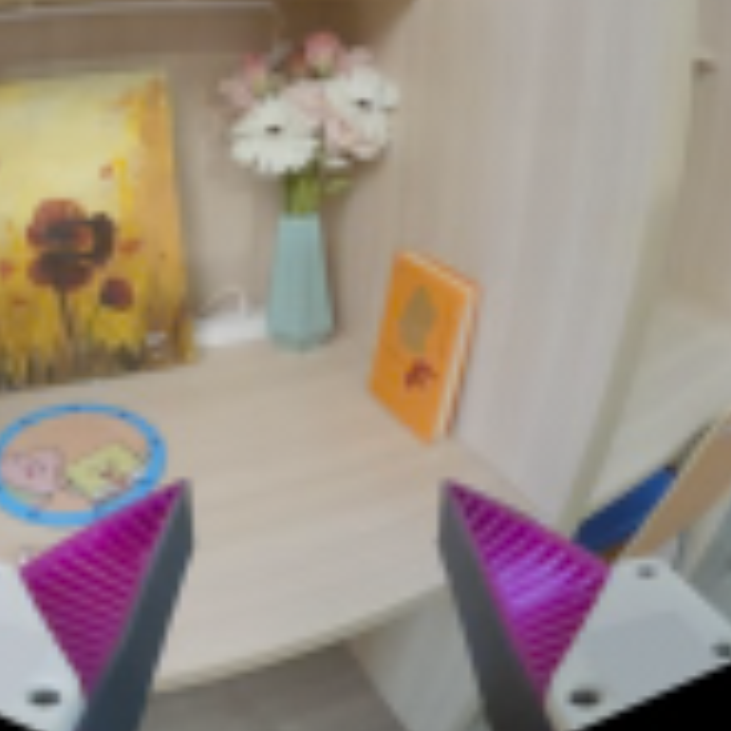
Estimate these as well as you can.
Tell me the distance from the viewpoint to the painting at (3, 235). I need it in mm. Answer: 611 millimeters.
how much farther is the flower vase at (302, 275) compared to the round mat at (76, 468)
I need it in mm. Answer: 194 millimeters.
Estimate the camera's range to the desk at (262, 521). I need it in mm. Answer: 560 millimeters.
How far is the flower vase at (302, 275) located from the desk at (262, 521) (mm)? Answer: 352 millimeters.
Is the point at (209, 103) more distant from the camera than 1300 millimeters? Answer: No.
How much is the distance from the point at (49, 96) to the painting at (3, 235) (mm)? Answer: 186 millimeters.
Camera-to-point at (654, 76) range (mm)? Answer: 356 millimeters.
